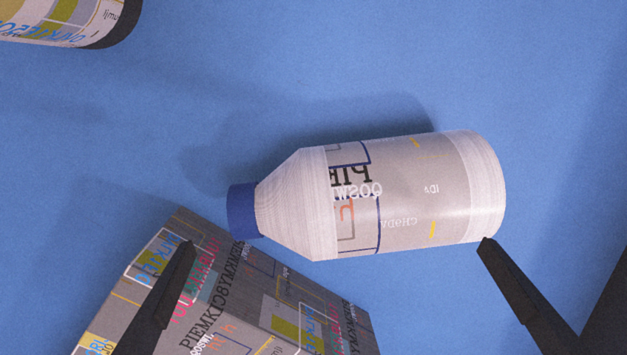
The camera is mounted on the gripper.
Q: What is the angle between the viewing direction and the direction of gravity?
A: About 21 degrees.
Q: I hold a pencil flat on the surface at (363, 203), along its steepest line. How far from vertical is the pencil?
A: About 71 degrees.
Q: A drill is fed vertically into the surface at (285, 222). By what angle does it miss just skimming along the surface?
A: About 55 degrees.
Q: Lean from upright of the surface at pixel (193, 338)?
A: About 90 degrees.
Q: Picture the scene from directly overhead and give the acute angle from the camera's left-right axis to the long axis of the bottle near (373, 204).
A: About 6 degrees.
